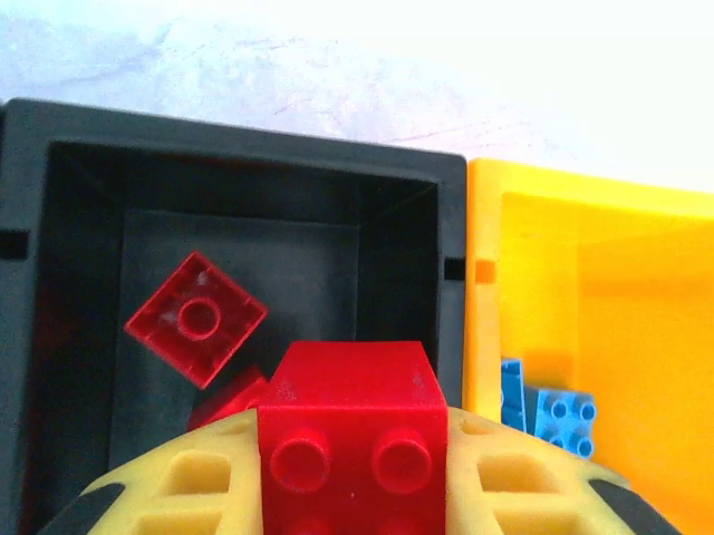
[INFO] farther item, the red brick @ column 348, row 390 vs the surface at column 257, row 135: The surface at column 257, row 135.
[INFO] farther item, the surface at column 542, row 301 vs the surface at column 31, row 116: The surface at column 542, row 301.
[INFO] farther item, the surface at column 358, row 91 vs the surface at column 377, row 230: The surface at column 358, row 91.
